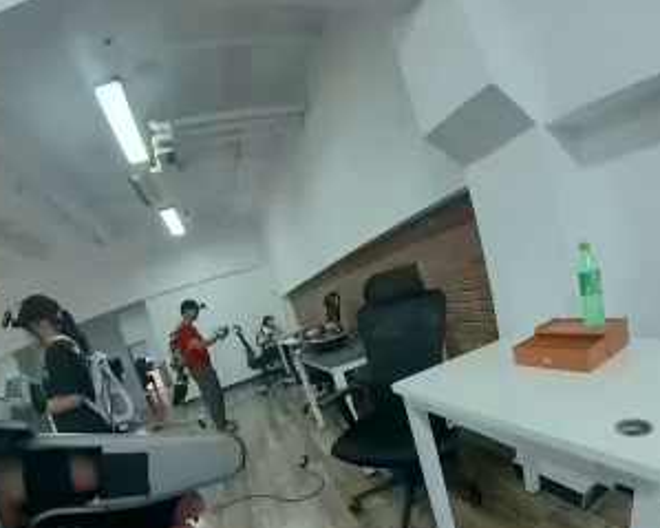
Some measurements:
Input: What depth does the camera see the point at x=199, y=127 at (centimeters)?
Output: 285.7 cm
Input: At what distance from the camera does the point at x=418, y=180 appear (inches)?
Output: 71.3 in
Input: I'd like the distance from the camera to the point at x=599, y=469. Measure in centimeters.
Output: 34.3 cm
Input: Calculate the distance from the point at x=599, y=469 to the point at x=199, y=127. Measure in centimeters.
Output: 327.3 cm
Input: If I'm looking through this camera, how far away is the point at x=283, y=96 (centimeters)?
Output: 335.7 cm
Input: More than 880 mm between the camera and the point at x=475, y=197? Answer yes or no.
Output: yes
